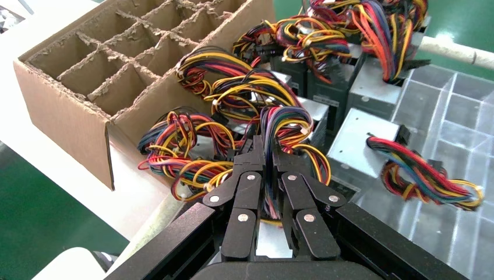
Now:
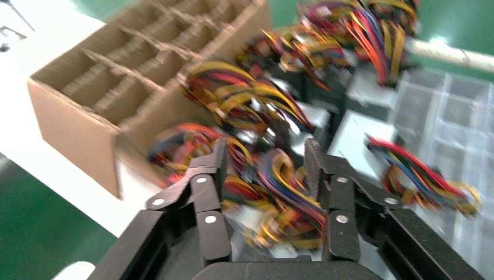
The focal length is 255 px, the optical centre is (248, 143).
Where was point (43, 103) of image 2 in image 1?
[31, 87]
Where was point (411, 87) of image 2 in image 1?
[417, 85]
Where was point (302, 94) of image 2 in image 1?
[304, 88]
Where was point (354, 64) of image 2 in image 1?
[358, 58]
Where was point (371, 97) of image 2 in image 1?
[375, 93]
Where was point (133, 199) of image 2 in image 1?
[127, 188]
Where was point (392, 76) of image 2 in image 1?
[397, 72]
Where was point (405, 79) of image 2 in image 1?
[411, 76]
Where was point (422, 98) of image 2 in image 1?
[428, 97]
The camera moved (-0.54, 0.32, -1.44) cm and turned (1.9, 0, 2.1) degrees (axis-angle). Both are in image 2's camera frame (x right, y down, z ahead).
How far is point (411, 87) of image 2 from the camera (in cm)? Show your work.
Same point in image 1: (417, 85)
Lens distortion: small
Without the rotation = (417, 85) rotated by (-1.9, 0, -2.1) degrees = (414, 88)
Shift in x = 414 − 411 = 3 px, too small to triangulate
Depth by eye ≈ 54.9 cm
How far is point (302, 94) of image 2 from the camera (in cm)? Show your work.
Same point in image 1: (304, 88)
Lens distortion: small
Without the rotation = (304, 88) rotated by (-1.9, 0, -2.1) degrees = (302, 95)
Shift in y = 95 − 94 = 1 px, too small to triangulate
Depth by eye ≈ 44.1 cm
